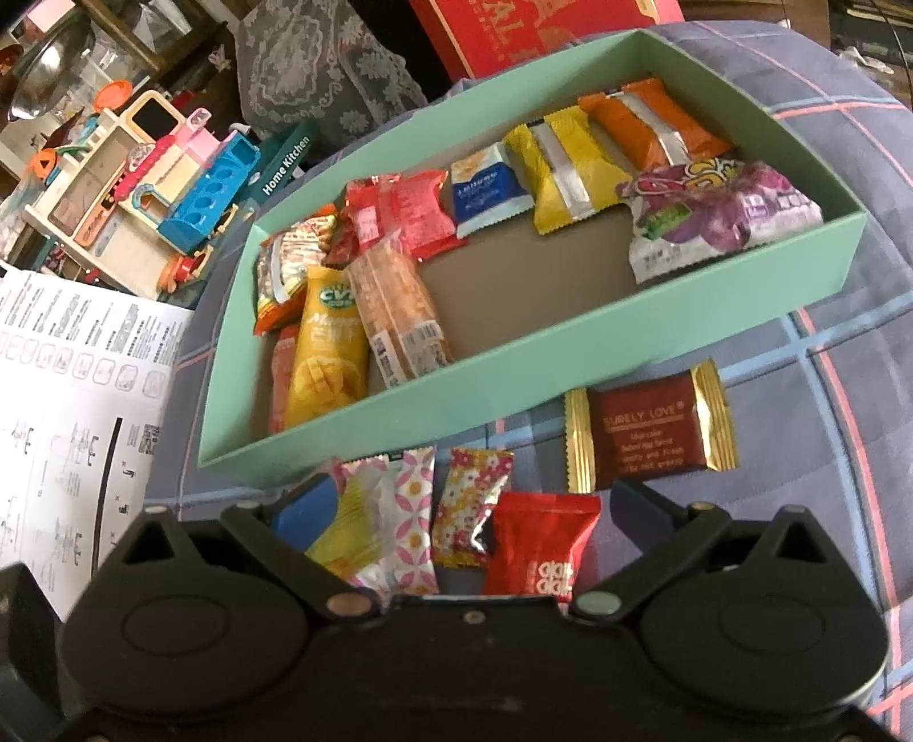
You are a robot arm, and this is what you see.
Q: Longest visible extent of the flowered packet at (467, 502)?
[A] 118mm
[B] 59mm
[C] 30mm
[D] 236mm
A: [B]
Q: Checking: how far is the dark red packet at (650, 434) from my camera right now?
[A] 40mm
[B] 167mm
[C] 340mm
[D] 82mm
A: [B]
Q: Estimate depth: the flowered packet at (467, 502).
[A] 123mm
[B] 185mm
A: [B]
